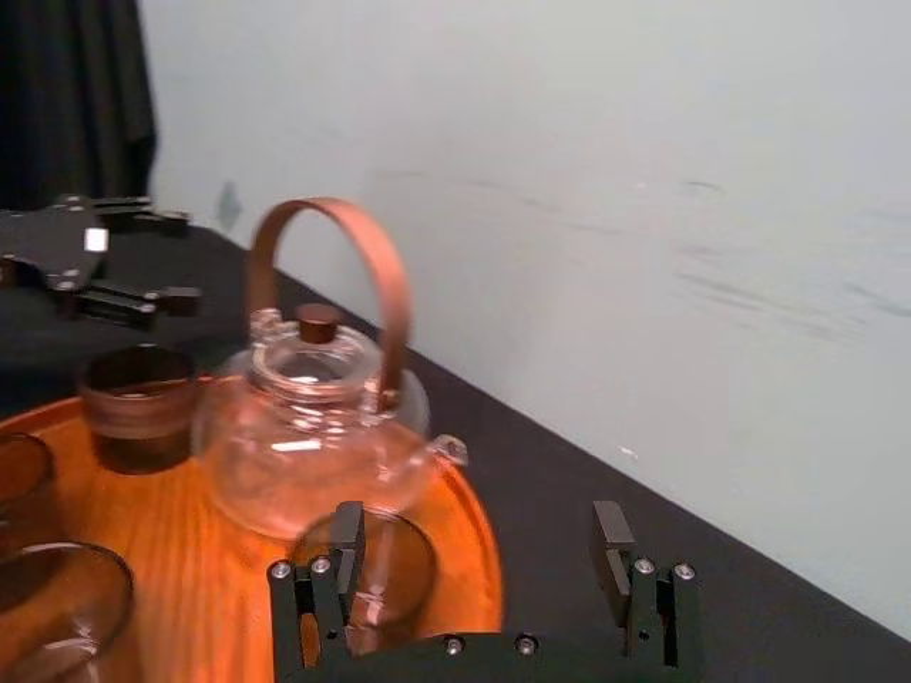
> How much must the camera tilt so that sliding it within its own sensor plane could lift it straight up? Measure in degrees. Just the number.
25
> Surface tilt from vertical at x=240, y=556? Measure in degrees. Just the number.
89
